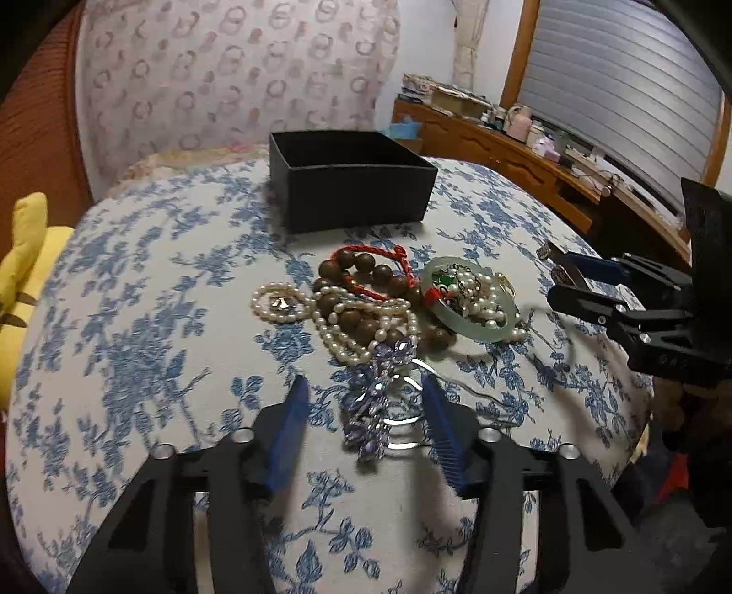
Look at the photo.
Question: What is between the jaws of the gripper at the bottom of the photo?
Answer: A hair comb with purple crystals

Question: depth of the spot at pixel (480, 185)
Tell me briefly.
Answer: Roughly 37.7 centimeters from the viewpoint.

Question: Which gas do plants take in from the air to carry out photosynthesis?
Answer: Plants take in carbon dioxide for photosynthesis.

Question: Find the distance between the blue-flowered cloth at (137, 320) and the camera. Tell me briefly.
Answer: The depth is 13.9 centimeters.

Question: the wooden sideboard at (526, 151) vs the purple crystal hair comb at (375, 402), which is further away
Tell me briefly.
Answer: The wooden sideboard is further away.

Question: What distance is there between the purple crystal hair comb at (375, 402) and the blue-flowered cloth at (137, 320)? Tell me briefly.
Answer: About 15.8 centimeters, straight-line.

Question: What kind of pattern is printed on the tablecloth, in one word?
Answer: Floral

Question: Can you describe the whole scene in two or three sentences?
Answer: A round table with a patterned cloth holds a pile of jewellery, including beaded strands and bracelets, with an open black box behind it. Black gripper jaws reach in from the bottom, and another gripper is visible on the right. In the background are a patterned curtain, a window with closed blinds and a long wooden counter covered in assorted items.

